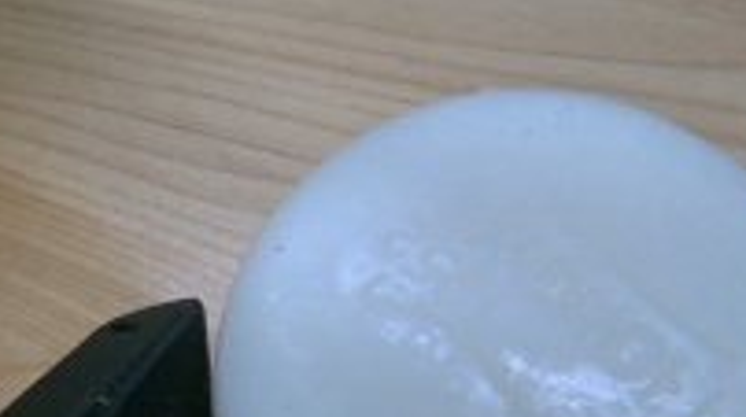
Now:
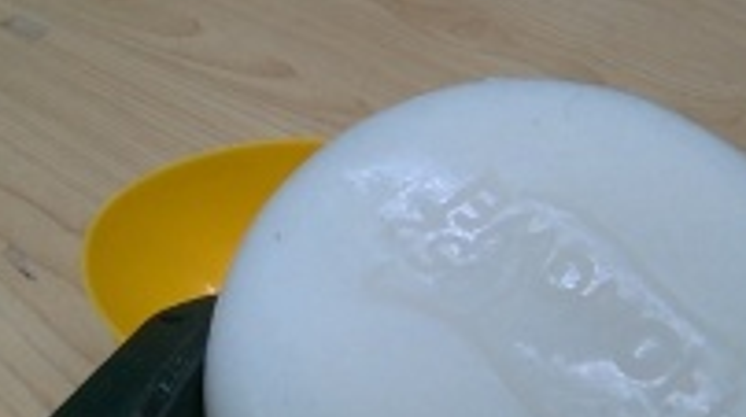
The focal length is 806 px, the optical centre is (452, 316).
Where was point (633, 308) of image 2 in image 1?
moved
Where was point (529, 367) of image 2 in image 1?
moved
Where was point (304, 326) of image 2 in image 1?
moved
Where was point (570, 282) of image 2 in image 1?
moved
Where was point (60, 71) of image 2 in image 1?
out of view
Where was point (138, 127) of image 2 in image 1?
out of view
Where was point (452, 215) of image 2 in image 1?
moved
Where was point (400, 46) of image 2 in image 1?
out of view
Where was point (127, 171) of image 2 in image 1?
out of view
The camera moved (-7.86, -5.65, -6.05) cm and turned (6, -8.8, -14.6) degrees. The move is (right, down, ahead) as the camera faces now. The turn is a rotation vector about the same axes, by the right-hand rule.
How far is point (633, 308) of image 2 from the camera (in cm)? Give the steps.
In image 1: it moved, so can't triangulate
Depth ≈ 7.2 cm
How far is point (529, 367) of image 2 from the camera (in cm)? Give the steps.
In image 1: it moved, so can't triangulate
Depth ≈ 7.1 cm
